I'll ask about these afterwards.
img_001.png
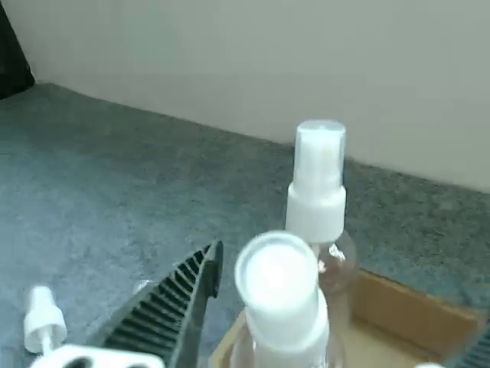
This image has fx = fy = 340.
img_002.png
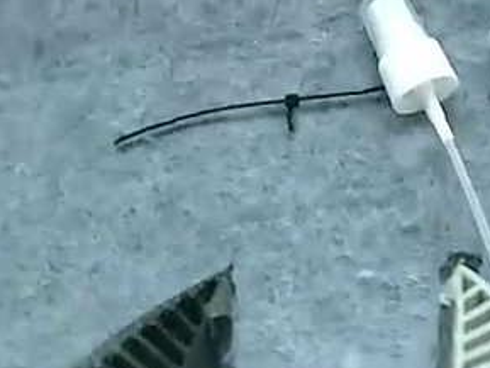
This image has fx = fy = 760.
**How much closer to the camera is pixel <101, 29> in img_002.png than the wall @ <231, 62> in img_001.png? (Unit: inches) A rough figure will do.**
2 inches

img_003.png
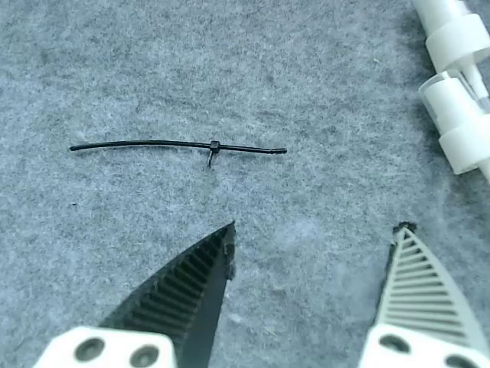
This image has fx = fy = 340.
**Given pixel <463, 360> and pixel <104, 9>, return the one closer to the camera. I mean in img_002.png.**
Pixel <463, 360>

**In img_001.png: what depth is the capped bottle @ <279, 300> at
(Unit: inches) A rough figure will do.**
3 inches

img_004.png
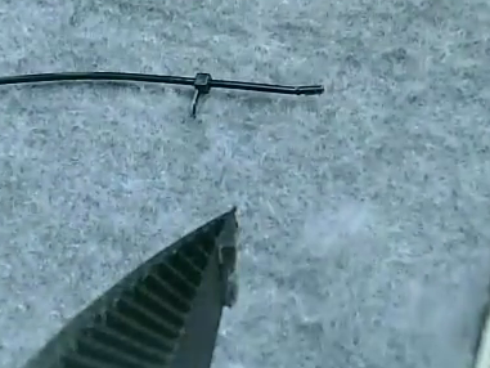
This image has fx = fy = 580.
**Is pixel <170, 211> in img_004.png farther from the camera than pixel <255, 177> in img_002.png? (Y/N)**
N

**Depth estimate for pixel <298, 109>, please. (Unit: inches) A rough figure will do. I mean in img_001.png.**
14 inches

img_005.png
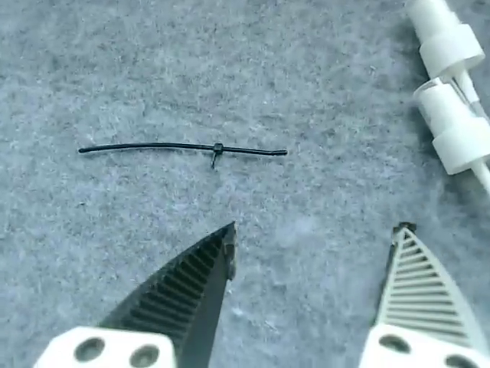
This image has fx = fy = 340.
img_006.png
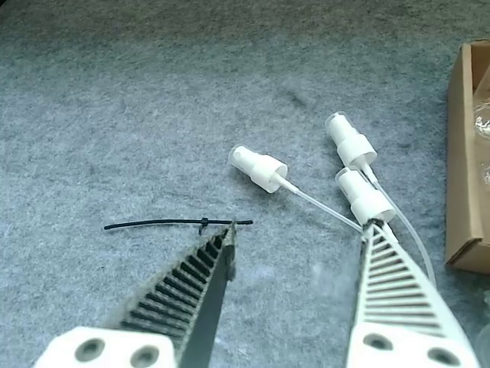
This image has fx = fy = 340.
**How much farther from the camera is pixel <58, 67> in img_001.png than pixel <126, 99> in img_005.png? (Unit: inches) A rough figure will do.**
13 inches

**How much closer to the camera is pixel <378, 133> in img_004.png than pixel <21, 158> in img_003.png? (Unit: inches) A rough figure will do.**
1 inch

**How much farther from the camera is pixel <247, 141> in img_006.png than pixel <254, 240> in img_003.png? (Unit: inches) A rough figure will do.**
5 inches

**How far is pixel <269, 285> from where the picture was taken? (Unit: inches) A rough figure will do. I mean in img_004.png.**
6 inches

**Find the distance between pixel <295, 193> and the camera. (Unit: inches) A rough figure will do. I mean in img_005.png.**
7 inches

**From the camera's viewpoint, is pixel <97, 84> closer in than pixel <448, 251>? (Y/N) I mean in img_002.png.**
N

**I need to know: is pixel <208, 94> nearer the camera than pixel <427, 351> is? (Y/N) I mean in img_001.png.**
N

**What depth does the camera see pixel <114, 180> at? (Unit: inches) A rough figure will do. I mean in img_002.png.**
12 inches

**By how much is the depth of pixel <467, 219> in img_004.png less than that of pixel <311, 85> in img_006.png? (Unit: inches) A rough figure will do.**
6 inches

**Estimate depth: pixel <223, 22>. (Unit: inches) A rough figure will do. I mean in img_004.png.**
7 inches

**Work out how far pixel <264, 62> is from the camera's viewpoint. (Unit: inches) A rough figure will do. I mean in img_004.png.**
7 inches

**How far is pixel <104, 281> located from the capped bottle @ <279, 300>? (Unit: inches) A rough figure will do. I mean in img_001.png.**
9 inches

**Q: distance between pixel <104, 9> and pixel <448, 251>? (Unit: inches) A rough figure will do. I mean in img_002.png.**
7 inches

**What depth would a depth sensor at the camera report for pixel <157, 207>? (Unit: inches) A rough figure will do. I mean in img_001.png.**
13 inches

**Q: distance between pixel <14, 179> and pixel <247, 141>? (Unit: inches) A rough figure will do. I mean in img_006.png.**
8 inches

